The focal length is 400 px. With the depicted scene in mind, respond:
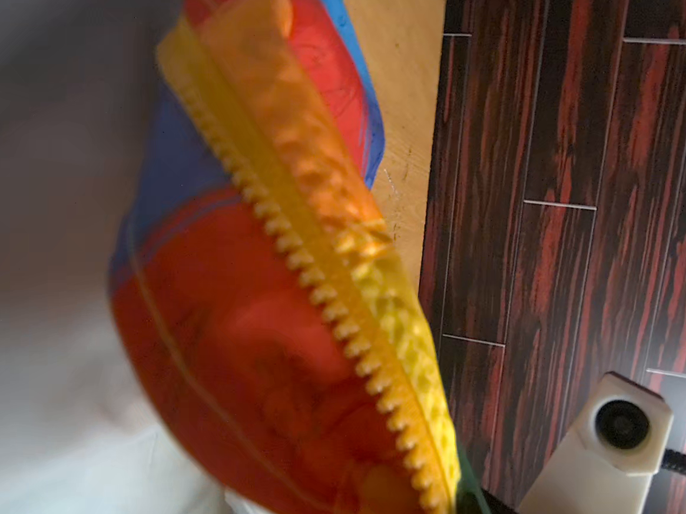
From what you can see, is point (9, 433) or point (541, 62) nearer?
point (9, 433)

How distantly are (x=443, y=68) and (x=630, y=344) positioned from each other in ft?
1.645

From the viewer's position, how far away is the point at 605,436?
0.472ft

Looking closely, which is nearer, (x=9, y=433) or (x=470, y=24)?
(x=9, y=433)

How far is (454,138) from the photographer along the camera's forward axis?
625 mm

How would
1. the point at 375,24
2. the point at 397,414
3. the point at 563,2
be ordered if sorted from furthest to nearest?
the point at 563,2, the point at 375,24, the point at 397,414

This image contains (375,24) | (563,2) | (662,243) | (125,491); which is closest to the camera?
(125,491)

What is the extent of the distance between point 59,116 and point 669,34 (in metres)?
0.689

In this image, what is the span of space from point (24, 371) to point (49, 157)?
54 mm

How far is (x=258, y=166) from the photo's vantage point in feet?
0.236

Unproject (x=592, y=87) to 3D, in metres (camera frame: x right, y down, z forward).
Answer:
(0.366, -0.235, 0.532)

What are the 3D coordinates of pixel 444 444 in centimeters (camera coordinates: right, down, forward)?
(2.0, 3.5, 7.3)

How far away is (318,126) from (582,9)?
0.658 meters

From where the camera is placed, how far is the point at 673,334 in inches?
19.53

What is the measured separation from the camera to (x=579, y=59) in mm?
539

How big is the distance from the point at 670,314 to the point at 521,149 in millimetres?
330

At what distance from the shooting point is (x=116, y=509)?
17.0 cm

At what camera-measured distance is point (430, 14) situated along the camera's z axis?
50.9 centimetres

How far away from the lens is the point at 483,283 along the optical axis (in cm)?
62.0

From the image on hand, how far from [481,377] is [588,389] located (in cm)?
17.6

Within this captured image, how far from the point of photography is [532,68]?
1.865ft

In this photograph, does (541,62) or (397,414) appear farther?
(541,62)

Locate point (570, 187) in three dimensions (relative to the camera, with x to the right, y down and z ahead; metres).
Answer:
(0.347, -0.102, 0.551)
